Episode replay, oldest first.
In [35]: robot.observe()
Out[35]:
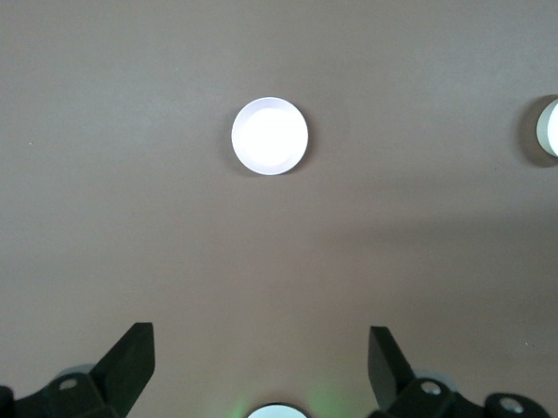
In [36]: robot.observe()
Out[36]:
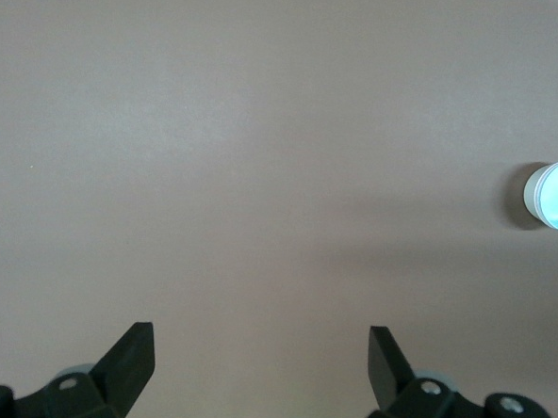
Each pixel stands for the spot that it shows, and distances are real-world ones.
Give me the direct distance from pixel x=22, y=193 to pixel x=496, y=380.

0.922 m.

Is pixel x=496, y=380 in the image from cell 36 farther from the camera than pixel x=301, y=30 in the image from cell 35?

Yes.

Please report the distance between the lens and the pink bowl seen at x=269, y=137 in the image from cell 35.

0.603 m.

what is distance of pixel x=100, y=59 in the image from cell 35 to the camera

0.597 m.

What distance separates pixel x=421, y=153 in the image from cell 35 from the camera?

0.609 m.

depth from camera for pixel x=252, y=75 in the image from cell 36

0.608 m.

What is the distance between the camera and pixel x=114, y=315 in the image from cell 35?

0.681 m.

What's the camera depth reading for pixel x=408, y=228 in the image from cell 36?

0.639 m.

